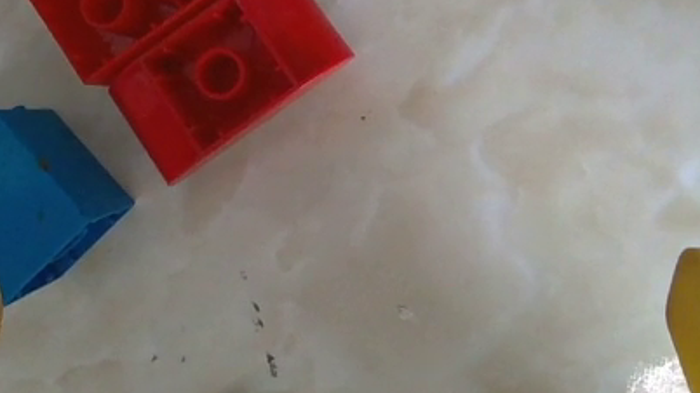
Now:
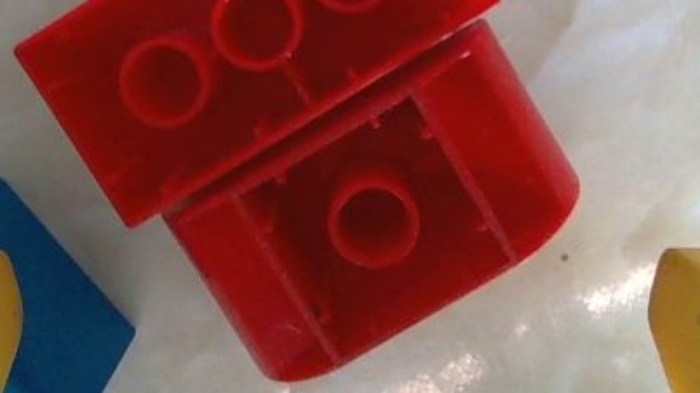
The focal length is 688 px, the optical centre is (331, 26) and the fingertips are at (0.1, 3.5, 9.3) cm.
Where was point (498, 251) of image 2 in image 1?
[287, 81]
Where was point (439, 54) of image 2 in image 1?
out of view
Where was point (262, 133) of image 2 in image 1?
[155, 25]
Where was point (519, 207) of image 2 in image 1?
[302, 59]
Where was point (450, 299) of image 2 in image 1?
[266, 116]
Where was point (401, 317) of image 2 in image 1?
[238, 126]
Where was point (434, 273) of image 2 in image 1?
[255, 100]
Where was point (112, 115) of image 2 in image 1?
[77, 24]
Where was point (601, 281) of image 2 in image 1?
[388, 134]
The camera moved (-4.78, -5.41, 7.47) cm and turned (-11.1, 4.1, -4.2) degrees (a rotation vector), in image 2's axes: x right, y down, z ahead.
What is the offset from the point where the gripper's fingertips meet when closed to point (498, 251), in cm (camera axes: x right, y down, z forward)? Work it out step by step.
In image 1: (287, 81)
Lens distortion: small
With the camera's turn undone = (287, 81) rotated by (11.1, -4.1, 4.2) degrees = (238, -58)
Parallax in y = -58 − 251 = -309 px
Pixels from centre = -58 − 26 = -84 px
Depth = (focal length × move down − pixels from centre × move ahead) / parallax = (688 × (-5.41) − (-84) × 7.47) / (-309) = (-3722.08 − (-627.48)) / (-309) = -3094.6 / (-309) = 10.0 cm
Right of the camera = (x − centre x) × depth / focal length = (498 − 331) × 10.0 / 688 = 2.4 cm
Down from the camera = (y − centre y) × depth / focal length = (251 − 26) × 10.0 / 688 = 3.3 cm
Offset = (right, down, depth) − fingertips = (2.4, 3.3, 10.0) − (0.1, 3.5, 9.3) = (2.3, -0.2, 0.7) cm
If I closed now, would that point be between the fingertips? maybe
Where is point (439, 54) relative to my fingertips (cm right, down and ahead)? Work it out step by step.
In image 1: out of view, so can't triangulate
Depth ≈ 10.2 cm
Right of the camera = (x − centre x) × depth / focal length = (439 − 331) × 10.2 / 688 = 1.6 cm
Down from the camera = (y − centre y) × depth / focal length = (54 − 26) × 10.2 / 688 = 0.4 cm
Offset = (right, down, depth) − fingertips = (1.6, 0.4, 10.2) − (0.1, 3.5, 9.3) = (1.5, -3.1, 0.9) cm
If I closed now, would that point be between the fingertips? no
